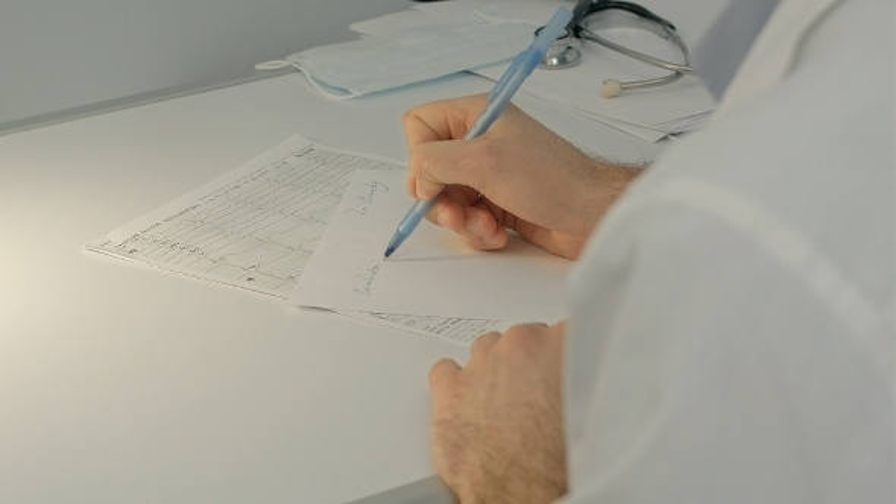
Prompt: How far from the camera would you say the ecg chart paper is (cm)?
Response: 76 centimetres

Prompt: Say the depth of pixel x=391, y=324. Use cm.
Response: 68 centimetres

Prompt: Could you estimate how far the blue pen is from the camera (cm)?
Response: 75 centimetres

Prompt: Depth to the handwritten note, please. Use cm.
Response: 73 centimetres

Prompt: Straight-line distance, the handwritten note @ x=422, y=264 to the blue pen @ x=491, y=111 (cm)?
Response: 9 centimetres

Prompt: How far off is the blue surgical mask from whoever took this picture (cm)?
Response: 99 centimetres

